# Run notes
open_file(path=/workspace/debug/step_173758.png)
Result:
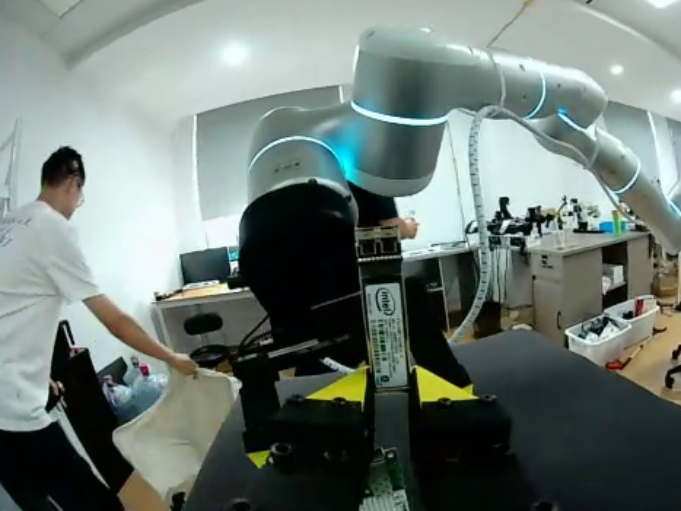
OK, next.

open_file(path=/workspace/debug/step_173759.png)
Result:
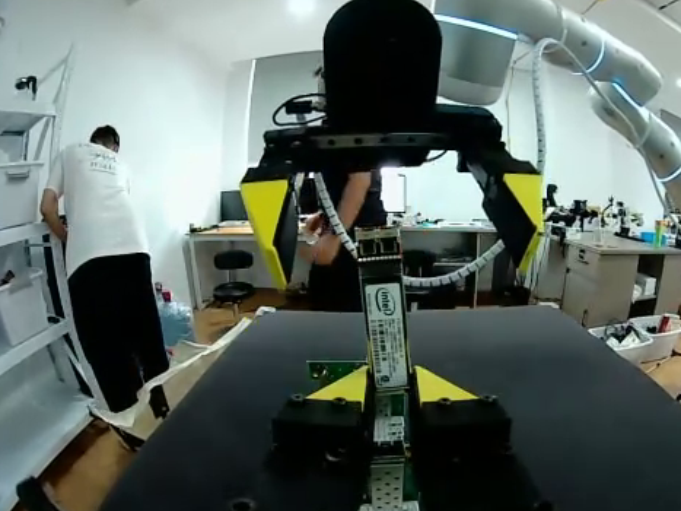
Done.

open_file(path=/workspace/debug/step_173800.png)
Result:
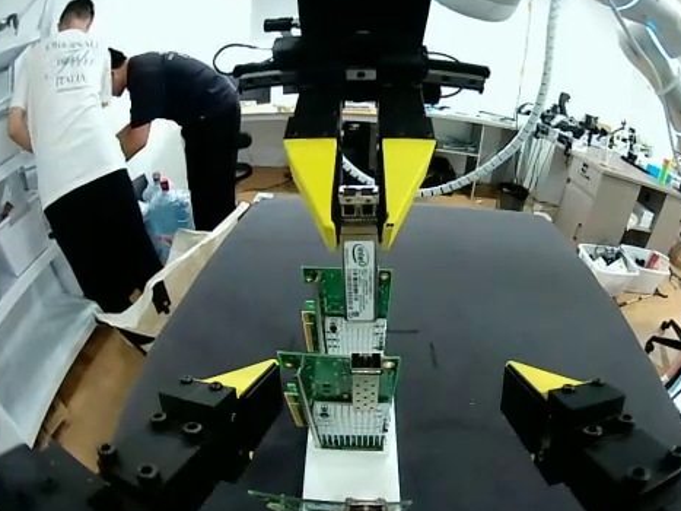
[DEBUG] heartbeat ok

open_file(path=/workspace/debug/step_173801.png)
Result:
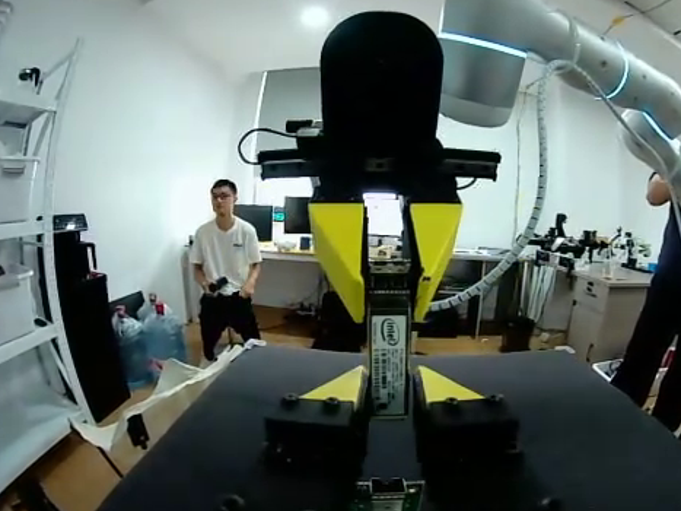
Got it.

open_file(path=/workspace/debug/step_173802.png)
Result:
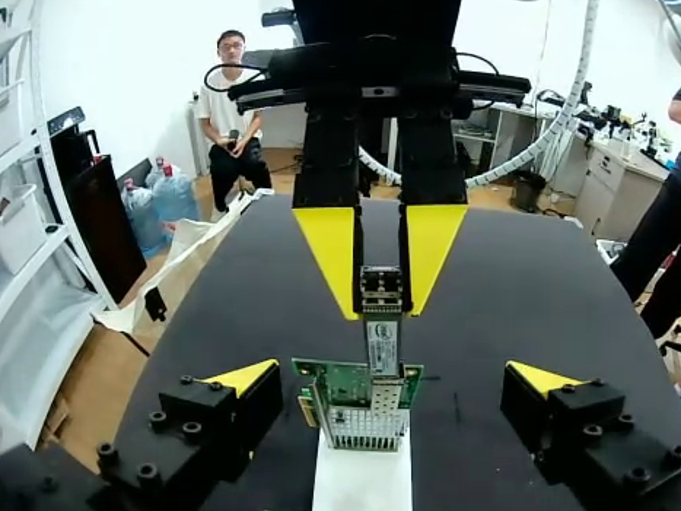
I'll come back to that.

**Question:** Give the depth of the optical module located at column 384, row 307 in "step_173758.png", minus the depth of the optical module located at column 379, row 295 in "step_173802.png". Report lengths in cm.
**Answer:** -2.5 cm

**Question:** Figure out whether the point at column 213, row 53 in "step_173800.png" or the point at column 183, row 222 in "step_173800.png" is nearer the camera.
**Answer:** the point at column 183, row 222 in "step_173800.png"

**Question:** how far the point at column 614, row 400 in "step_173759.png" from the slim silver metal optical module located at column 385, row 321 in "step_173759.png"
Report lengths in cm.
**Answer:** 40.8 cm

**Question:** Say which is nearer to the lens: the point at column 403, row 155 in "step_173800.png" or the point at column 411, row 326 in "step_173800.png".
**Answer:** the point at column 403, row 155 in "step_173800.png"

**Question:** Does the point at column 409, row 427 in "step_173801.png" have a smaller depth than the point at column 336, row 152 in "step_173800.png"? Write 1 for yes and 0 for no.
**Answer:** 0

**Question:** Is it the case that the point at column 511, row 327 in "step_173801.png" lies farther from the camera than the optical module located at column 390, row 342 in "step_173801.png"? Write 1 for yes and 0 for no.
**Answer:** 1

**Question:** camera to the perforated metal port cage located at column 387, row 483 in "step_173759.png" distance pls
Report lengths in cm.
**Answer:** 11.0 cm

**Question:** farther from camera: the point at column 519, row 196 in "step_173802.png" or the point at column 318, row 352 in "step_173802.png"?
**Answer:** the point at column 519, row 196 in "step_173802.png"

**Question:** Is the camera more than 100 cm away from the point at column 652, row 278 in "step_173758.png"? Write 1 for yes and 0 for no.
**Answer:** 1

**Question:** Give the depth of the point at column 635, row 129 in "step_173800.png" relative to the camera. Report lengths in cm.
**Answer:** 161.5 cm

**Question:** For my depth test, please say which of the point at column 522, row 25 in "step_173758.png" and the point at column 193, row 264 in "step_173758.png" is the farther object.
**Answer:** the point at column 193, row 264 in "step_173758.png"

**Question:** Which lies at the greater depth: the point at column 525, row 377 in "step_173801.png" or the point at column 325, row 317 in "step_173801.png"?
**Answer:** the point at column 325, row 317 in "step_173801.png"

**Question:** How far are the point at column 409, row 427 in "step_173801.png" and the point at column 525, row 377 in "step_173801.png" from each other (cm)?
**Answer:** 24.8 cm

